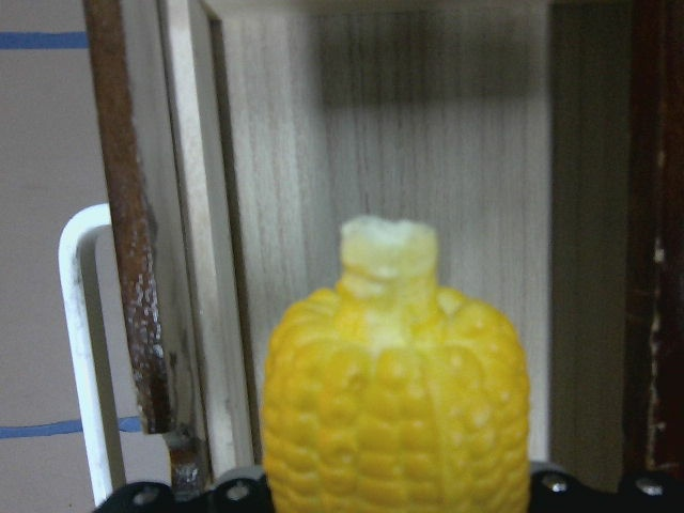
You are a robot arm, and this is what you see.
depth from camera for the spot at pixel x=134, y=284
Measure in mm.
134
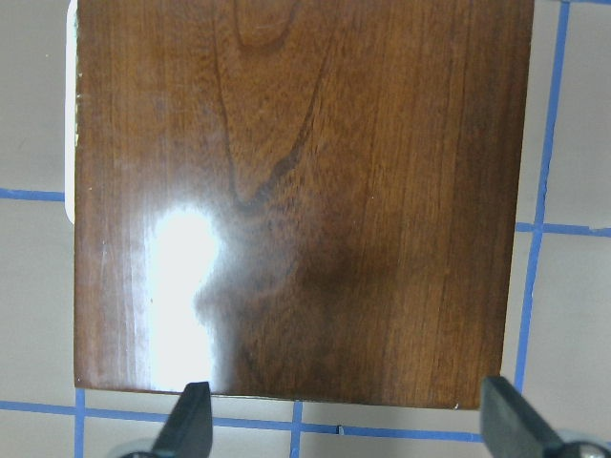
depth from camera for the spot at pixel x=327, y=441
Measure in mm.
494
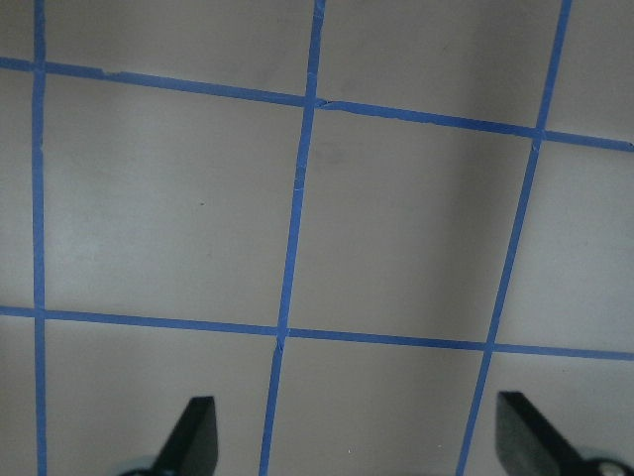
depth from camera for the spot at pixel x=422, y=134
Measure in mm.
461
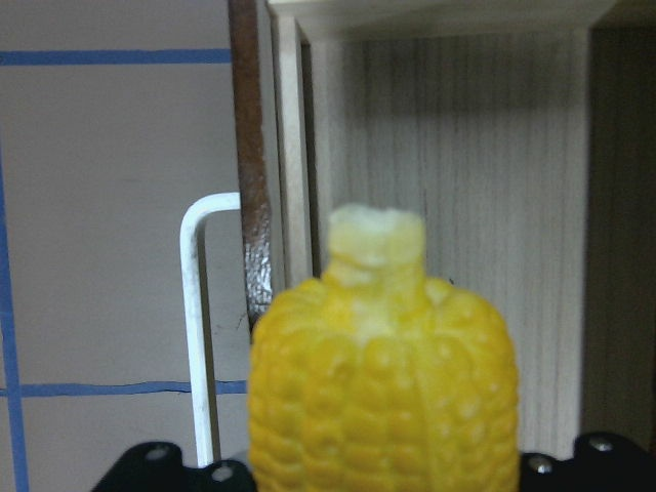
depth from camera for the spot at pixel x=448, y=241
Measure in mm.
245
